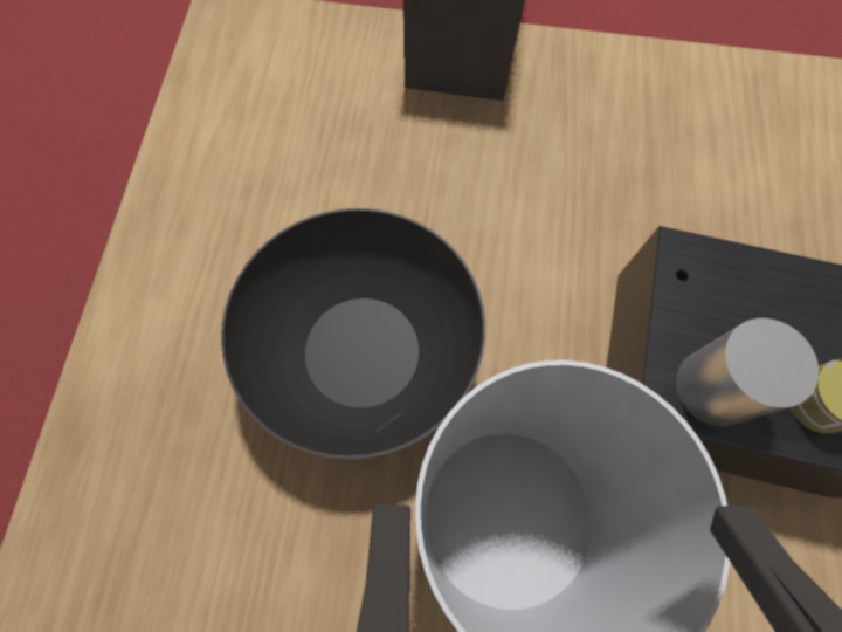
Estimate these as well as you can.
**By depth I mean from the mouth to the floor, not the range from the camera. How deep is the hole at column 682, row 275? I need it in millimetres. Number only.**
5

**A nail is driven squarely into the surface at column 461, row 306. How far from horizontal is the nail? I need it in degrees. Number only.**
28

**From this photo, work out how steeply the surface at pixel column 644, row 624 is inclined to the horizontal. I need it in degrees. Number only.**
89

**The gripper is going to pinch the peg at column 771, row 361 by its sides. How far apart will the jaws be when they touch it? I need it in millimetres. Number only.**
28

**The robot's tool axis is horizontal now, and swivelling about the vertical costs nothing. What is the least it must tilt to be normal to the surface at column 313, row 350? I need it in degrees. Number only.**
90

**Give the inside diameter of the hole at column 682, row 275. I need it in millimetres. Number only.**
5

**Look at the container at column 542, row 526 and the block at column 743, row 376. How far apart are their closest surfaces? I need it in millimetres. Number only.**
15

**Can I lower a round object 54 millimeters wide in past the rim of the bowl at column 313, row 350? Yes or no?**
Yes

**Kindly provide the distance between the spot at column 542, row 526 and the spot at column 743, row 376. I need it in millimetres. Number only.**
101

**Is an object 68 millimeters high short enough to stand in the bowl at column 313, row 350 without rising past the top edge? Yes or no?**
No

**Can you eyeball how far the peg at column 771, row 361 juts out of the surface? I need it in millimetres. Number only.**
35

